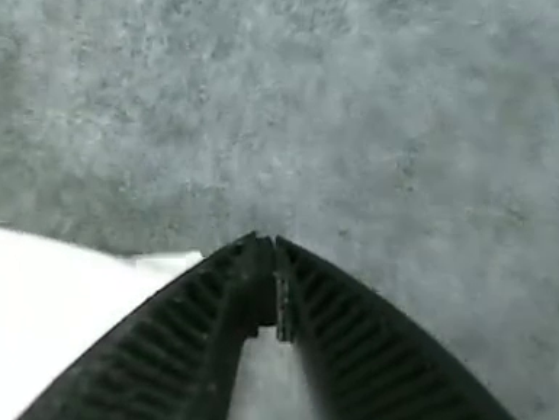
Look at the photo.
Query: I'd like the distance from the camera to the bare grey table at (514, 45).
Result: Maybe 15.8 cm.
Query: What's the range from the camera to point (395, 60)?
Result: It's roughly 15.6 cm from the lens.
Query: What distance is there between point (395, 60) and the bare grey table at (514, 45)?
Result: Close to 3.0 cm.
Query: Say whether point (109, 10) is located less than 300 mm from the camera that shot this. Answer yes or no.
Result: yes
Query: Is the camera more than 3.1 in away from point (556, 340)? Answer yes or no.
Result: yes
